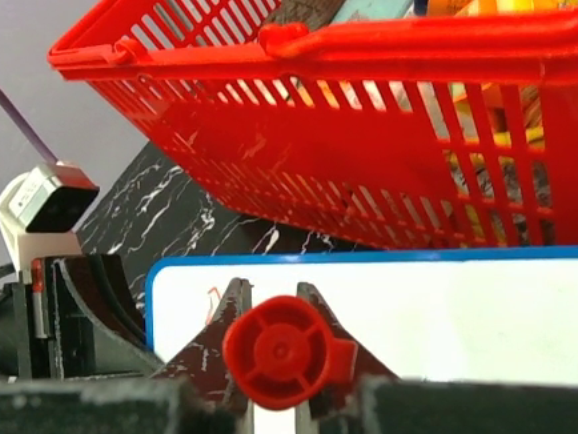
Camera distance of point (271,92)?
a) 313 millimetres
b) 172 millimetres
a
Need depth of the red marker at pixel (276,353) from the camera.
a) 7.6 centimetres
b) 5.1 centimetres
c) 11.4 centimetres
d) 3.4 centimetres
a
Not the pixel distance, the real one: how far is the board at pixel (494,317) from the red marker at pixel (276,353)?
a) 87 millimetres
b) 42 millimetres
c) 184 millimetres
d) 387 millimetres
c
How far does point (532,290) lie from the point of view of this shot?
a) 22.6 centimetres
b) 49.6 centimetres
a
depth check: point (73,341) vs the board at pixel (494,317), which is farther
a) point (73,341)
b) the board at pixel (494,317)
a
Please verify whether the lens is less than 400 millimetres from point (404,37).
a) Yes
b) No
a
